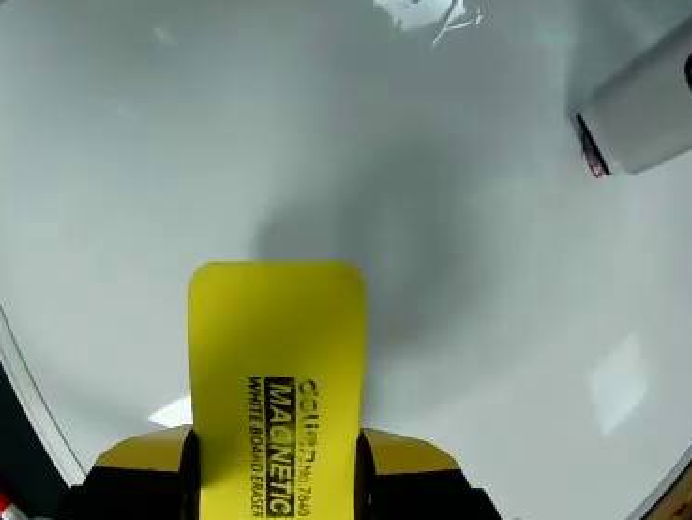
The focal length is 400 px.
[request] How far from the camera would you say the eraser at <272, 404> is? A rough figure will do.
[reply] 10 cm
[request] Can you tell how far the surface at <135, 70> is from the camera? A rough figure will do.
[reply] 17 cm
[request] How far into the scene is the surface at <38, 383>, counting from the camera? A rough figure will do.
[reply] 15 cm
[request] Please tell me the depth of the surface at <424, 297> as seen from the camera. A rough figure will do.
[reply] 18 cm
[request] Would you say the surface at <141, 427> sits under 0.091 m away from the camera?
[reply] no
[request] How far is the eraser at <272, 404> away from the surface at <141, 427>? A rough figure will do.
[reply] 11 cm
